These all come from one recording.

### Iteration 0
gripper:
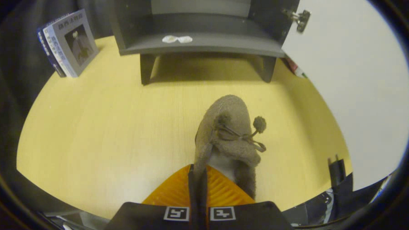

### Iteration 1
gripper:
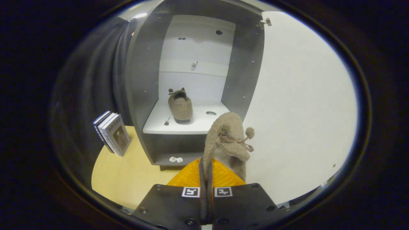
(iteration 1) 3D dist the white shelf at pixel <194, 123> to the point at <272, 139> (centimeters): 24
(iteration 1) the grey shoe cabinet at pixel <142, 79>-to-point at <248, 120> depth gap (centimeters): 11
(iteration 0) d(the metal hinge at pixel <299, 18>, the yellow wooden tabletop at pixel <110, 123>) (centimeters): 46
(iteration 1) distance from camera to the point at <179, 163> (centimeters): 38
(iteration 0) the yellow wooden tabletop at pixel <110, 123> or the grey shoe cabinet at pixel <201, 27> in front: yellow wooden tabletop
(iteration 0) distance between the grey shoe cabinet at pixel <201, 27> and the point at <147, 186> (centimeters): 40
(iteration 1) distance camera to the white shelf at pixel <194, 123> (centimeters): 33
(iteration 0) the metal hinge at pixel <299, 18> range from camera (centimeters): 18
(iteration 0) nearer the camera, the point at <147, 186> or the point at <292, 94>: point at <147, 186>
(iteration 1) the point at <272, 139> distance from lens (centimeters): 24
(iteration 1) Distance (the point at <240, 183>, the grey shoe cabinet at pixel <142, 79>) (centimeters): 32
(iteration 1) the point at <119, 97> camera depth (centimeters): 54
